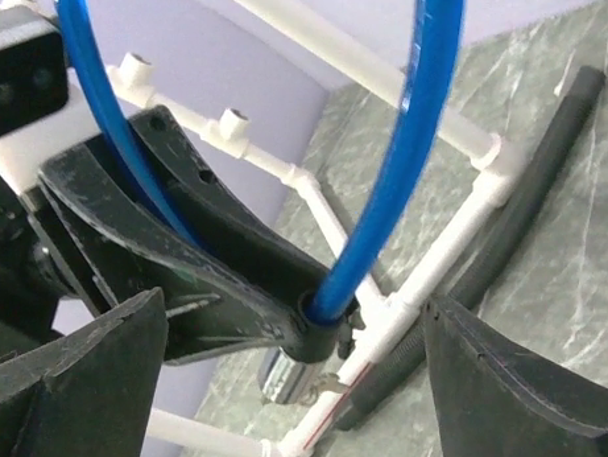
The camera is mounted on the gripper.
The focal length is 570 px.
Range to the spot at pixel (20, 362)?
97 mm from the camera.
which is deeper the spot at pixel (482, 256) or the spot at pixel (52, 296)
Farther: the spot at pixel (482, 256)
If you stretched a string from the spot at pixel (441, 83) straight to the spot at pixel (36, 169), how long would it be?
roughly 178 mm
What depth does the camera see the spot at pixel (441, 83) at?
Roughly 144 mm from the viewpoint.
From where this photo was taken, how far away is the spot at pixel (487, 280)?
About 483 mm.
